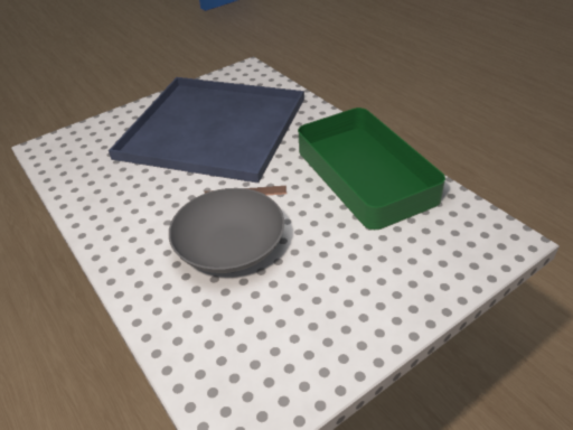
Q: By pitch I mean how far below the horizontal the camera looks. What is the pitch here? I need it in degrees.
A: 43
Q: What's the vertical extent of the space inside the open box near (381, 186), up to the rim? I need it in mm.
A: 42
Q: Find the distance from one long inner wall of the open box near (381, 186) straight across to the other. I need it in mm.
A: 129
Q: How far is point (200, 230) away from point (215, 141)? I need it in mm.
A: 228
